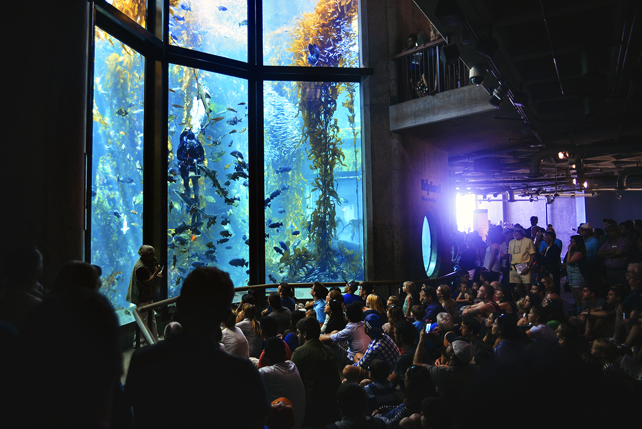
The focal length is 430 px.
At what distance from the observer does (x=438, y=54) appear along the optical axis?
9234 mm

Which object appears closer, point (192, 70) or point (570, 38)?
point (570, 38)

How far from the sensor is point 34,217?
3678 mm

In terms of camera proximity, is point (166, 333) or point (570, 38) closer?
point (166, 333)

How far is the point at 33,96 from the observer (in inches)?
145

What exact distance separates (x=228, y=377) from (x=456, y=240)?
1423 cm

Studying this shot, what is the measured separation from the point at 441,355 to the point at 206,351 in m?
3.29

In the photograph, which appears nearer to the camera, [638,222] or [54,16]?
[54,16]

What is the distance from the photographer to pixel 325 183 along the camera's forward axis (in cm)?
979

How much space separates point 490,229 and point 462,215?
27.1 m

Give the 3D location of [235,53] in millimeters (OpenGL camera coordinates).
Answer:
(-1824, 3442, -9164)

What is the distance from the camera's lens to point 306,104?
9.73 m

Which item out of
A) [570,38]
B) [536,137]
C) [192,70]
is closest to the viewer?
[570,38]

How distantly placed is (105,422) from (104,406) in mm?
41

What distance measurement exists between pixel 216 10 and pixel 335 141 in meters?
3.73

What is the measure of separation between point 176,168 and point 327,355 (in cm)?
579

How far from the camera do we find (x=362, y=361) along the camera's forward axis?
4.04 metres

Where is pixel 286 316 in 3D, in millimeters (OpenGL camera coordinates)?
(-435, -1287, -5398)

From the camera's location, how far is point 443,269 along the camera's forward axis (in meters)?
11.0

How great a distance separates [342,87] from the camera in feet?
32.3

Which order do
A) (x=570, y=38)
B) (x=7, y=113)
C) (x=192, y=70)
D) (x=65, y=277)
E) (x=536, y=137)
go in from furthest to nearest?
(x=536, y=137), (x=192, y=70), (x=570, y=38), (x=7, y=113), (x=65, y=277)

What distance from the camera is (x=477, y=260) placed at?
16.5 meters

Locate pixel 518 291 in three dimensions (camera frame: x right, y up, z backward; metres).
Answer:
(3.98, -1.54, -8.62)
